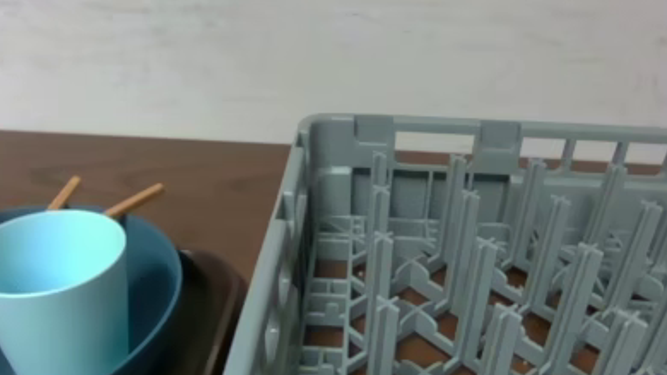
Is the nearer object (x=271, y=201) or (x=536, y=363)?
(x=536, y=363)

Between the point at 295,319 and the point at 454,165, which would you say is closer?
the point at 295,319

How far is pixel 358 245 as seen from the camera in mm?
416

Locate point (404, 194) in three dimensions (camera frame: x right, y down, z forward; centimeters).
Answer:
(5.5, 0.6, 43.7)

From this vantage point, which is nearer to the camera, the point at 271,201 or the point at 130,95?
the point at 271,201

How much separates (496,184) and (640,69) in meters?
0.252

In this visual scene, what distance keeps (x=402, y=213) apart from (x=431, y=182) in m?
0.033

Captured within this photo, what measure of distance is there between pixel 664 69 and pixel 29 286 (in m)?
0.581

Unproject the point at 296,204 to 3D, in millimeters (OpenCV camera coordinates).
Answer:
(-20, 10, 308)

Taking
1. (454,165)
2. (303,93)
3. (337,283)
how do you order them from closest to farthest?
(337,283) → (454,165) → (303,93)

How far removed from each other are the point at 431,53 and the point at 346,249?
252 mm

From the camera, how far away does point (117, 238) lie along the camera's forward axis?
0.931 ft

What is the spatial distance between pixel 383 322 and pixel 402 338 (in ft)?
0.354

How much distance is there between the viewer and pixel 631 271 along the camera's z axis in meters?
0.338

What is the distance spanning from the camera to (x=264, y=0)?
556mm

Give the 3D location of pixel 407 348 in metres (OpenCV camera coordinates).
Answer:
(0.045, 0.098, 0.333)

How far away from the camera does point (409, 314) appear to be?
33.9 centimetres

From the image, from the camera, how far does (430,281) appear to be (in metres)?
0.379

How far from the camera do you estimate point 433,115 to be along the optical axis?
0.595m

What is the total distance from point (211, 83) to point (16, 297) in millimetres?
397

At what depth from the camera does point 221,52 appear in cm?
58.2

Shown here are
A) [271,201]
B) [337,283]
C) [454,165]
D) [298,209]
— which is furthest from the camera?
[271,201]

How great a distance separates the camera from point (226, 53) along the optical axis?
1.911ft
